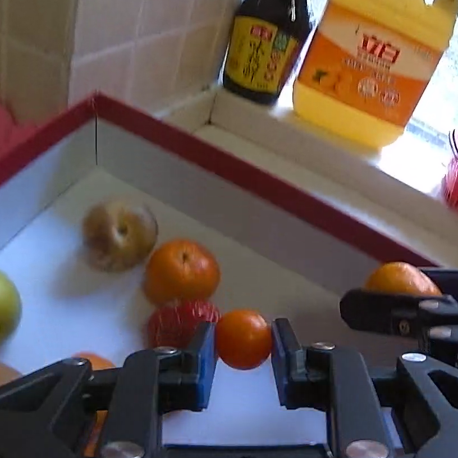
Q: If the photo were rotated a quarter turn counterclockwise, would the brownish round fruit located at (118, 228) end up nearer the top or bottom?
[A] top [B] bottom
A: [B] bottom
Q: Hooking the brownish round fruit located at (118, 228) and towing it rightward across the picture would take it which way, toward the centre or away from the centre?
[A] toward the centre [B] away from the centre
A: [A] toward the centre
